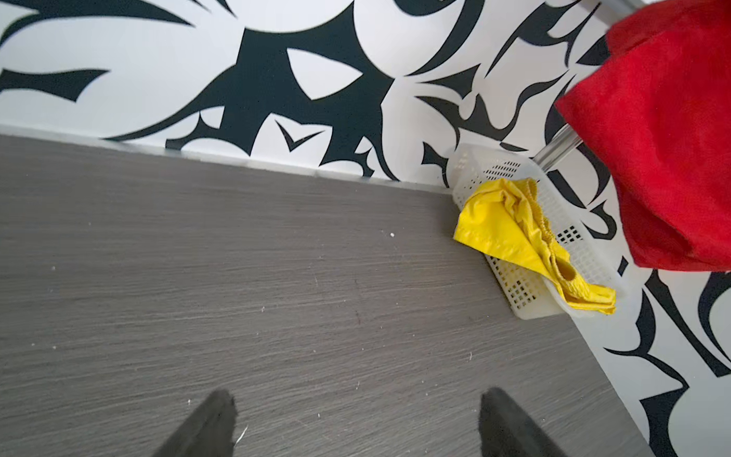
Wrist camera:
Which has the larger depth value, the yellow shorts near (517, 232) or the white basket near (582, 247)?
The white basket.
Please identify which of pixel (334, 117) and pixel (136, 211) is nearest the camera.
Pixel (136, 211).
what depth is pixel (408, 185) at
In meters, please.
Roughly 0.734 m.
If I'm looking through this camera, how far away is pixel (129, 261), in meters?
Roughly 0.363 m.
What's the straight distance from the yellow shorts near (517, 232) over to the white basket near (582, 247), in meters?
Roughly 0.267 m.
